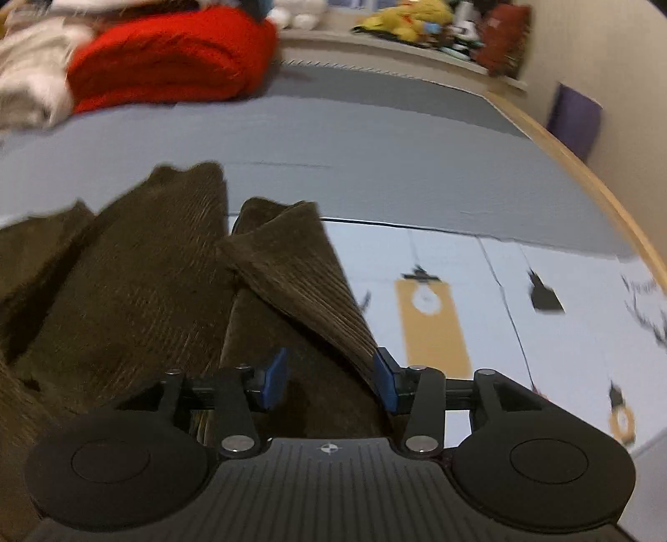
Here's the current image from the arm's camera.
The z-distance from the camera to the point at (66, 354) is 7.9 inches.
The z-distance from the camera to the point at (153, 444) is 2.0 inches.
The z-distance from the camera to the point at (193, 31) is 20.2 inches.
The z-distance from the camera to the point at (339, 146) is 20.4 inches.
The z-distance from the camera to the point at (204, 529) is 1.3 inches.
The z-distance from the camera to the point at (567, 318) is 11.7 inches.
